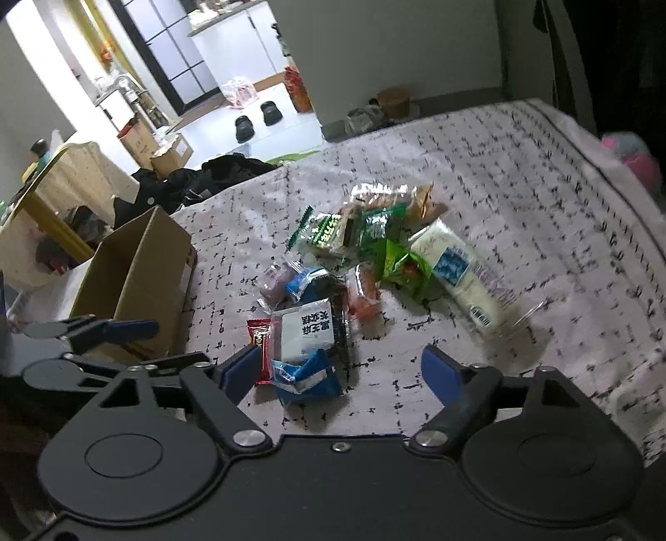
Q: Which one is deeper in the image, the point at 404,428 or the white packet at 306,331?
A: The white packet at 306,331
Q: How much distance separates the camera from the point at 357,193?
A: 34.8 cm
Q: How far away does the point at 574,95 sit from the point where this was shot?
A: 26.8 cm
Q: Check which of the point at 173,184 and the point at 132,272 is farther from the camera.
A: The point at 173,184
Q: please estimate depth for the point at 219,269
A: 39.4 cm
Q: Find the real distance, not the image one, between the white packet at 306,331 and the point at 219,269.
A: 19.2 cm
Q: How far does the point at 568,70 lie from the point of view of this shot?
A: 25.2 cm
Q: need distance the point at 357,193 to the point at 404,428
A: 25.1 cm
